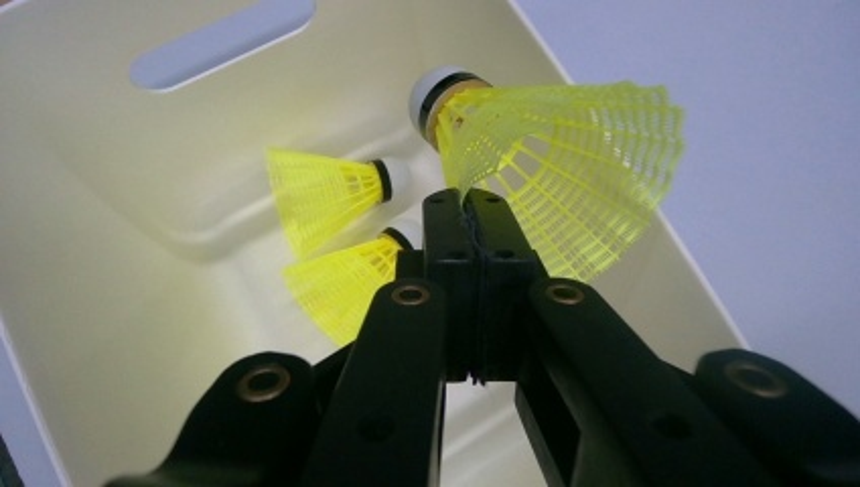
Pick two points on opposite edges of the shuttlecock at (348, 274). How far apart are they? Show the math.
Actual size ≈ 7.5 cm
Edges: (308, 315), (403, 220)
Apparent size = √((403 - 308)² + (315 - 220)²) = 134 px
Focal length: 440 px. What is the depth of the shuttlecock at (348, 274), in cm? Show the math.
Distance = focal length × actual size / apparent size = 440 × 7.5 / 134 = 24.6 cm
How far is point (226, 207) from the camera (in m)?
0.271
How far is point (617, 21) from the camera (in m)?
0.325
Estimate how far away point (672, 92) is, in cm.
31.6
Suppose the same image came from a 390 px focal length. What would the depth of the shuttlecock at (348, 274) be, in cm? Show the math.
Distance = focal length × actual size / apparent size = 390 × 7.5 / 134 = 21.8 cm
